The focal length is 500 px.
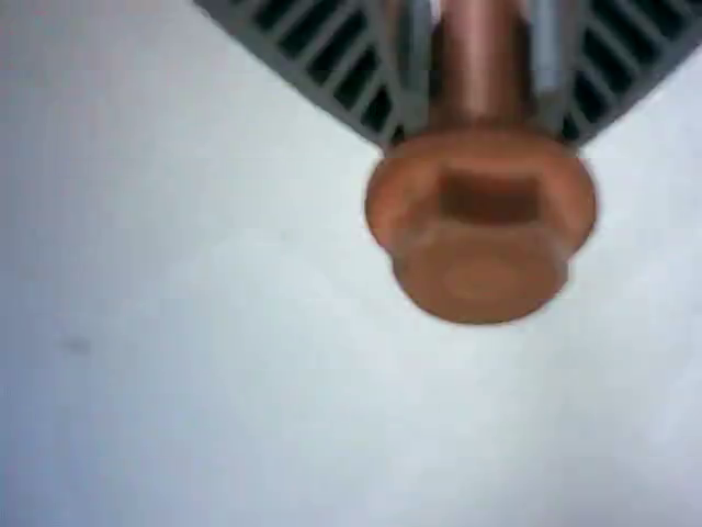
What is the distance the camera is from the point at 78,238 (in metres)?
0.175

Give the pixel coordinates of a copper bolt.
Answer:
[480, 219]
